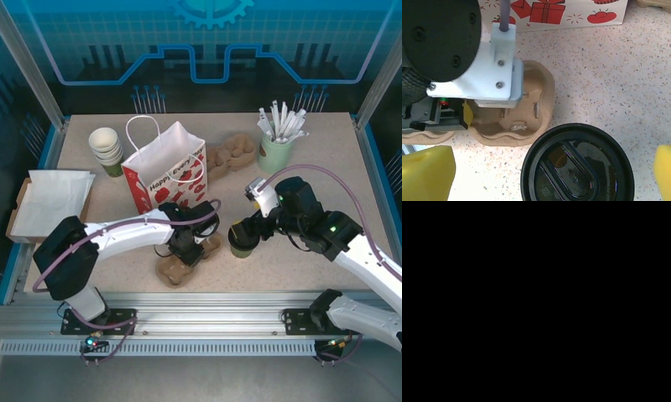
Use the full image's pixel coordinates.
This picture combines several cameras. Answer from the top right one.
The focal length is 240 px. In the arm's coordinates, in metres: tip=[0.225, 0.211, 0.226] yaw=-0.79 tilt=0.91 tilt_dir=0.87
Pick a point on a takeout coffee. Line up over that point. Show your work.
Takeout coffee: pixel (577, 169)
Going straight down, the gripper lands at: (569, 168)
Error right in the picture ≈ 0.006 m
Error up in the picture ≈ -0.001 m
Picture right, in the arm's axes = (cos(yaw), sin(yaw)) = (cos(-0.79), sin(-0.79)) = (0.704, -0.710)
Picture up, in the arm's axes = (-sin(yaw), cos(yaw)) = (0.710, 0.704)
Move = error right · picture right + error up · picture up = 0.006 · (0.704, -0.710) + (-0.001) · (0.710, 0.704) = (0.004, -0.005) m
Target = tip + move = (0.225, 0.211) + (0.004, -0.005) = (0.229, 0.206) m
Length of the move = √(0.004² + (-0.005)²) = 0.006 m
Lined up before moving (within 0.02 m)? 0.006 < 0.02, so yes
